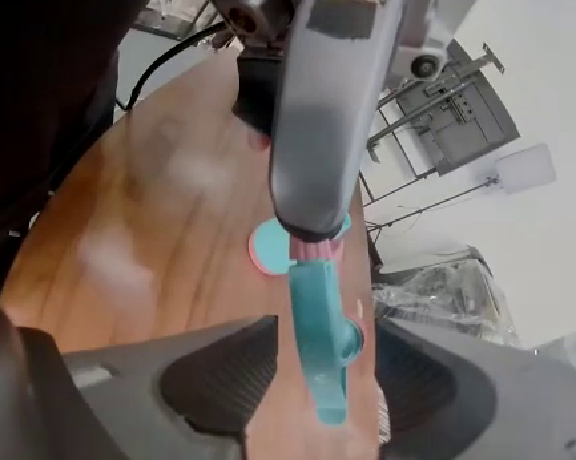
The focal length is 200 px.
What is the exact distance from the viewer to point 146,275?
20.0 centimetres

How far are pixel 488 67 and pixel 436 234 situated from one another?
1389mm

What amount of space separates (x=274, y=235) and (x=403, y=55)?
23.5 cm

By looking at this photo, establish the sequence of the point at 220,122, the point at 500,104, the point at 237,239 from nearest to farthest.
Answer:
1. the point at 237,239
2. the point at 220,122
3. the point at 500,104

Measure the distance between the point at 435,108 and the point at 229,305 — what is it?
1.595 m

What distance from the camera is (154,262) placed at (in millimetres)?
210

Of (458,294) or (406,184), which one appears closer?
(458,294)

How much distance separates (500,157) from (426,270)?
119.7cm

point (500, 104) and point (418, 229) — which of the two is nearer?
point (500, 104)

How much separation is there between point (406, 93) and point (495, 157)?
31.78 inches

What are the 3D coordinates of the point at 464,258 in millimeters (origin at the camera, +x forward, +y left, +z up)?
(951, -1082, -198)

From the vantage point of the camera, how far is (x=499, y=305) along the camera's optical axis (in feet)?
1.152

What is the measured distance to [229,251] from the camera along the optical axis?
0.277 m

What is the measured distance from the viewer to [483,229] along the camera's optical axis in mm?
1087

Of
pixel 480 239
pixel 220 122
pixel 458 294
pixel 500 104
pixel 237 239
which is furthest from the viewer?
pixel 480 239

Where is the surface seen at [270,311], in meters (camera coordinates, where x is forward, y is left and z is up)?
(0.282, 0.027, -0.116)

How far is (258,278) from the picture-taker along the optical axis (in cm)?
29.0

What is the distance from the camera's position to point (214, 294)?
9.55 inches

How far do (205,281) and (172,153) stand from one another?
7.16 inches

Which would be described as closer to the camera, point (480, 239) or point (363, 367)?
point (363, 367)

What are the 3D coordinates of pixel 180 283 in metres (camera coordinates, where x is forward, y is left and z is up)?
(0.221, 0.124, -0.061)

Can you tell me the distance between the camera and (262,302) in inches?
11.03

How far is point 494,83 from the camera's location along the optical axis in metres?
0.743
